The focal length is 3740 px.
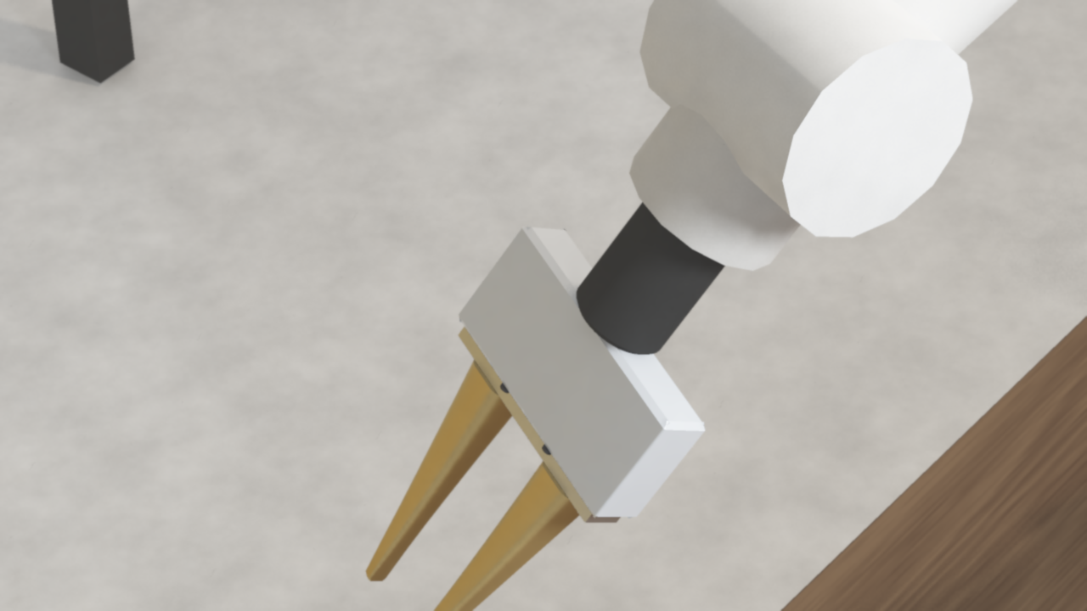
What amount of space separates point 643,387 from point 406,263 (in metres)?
1.538

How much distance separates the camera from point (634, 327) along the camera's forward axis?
1.441 m

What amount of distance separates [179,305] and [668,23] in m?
1.578

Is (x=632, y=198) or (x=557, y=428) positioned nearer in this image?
(x=557, y=428)

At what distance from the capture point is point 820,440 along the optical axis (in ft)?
9.198

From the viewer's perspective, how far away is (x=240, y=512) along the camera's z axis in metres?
2.759

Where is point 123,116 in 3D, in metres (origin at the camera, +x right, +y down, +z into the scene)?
(-0.350, -0.157, 3.119)

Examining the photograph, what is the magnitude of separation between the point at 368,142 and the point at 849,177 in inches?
68.15

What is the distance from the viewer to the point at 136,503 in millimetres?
2769

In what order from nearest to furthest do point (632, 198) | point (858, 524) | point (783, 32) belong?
point (783, 32), point (858, 524), point (632, 198)

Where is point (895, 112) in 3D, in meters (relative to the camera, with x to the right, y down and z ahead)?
(0.129, -0.071, 1.370)

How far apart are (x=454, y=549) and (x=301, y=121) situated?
524 millimetres

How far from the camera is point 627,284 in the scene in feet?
4.707

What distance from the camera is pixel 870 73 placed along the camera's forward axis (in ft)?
4.427

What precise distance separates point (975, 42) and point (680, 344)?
45.8cm

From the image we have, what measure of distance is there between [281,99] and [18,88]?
0.224 meters

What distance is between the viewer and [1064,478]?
1.868 meters

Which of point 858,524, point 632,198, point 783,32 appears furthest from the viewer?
point 632,198

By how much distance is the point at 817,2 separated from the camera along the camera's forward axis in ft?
4.485

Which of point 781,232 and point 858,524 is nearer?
point 781,232

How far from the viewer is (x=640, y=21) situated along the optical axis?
3.202 meters

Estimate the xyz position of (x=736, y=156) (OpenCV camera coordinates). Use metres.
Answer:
(0.072, -0.055, 1.385)
